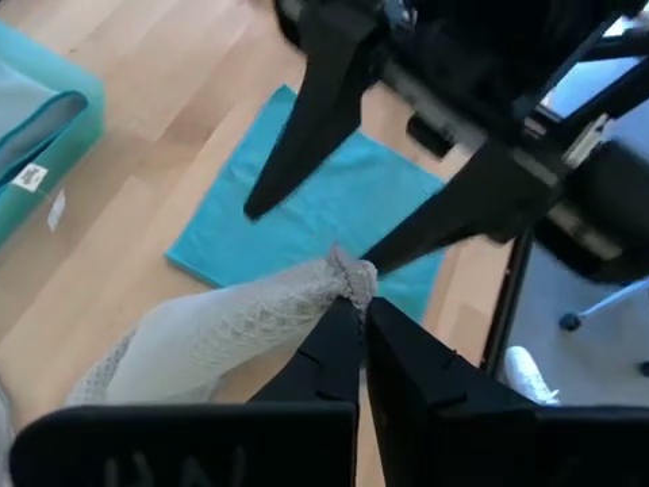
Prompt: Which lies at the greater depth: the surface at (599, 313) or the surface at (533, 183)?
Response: The surface at (599, 313)

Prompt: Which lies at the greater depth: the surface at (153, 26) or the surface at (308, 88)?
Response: The surface at (153, 26)

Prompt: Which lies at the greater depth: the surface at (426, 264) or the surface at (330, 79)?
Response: The surface at (426, 264)

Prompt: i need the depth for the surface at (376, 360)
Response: Around 3.5 inches

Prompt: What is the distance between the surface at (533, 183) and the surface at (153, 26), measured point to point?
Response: Around 22.6 inches

